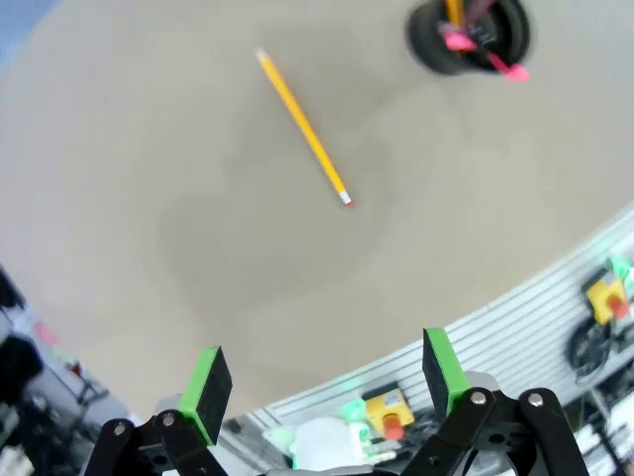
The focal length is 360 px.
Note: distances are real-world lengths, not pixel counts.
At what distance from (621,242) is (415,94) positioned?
589 millimetres

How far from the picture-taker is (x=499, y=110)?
0.34 meters

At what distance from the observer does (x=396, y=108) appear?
1.102 ft

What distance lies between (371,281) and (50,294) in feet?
1.48

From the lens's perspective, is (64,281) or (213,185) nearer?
(213,185)

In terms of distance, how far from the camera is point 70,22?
0.28 m

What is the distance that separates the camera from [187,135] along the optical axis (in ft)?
1.11

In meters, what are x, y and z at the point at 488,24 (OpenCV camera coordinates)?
(0.149, -0.193, 0.247)

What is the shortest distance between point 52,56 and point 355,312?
0.48 m

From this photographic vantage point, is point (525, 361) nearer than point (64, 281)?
No

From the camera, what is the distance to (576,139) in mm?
346

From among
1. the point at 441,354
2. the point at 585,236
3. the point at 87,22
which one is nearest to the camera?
the point at 441,354

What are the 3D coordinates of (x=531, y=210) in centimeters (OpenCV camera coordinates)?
(25.8, -4.2, 38.2)

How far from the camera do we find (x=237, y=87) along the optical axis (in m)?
0.32

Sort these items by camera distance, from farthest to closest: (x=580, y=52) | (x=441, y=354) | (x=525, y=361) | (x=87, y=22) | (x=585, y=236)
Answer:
(x=525, y=361), (x=585, y=236), (x=580, y=52), (x=87, y=22), (x=441, y=354)

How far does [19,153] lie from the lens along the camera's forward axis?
0.33 metres

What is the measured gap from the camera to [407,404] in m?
0.69

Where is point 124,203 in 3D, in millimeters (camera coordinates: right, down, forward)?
(-220, -47, 366)

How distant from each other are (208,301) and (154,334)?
0.342ft

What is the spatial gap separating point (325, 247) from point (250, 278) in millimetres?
94

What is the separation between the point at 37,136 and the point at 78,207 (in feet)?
0.35

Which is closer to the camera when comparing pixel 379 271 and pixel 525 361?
pixel 379 271

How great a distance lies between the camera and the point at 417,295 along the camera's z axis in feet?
1.39
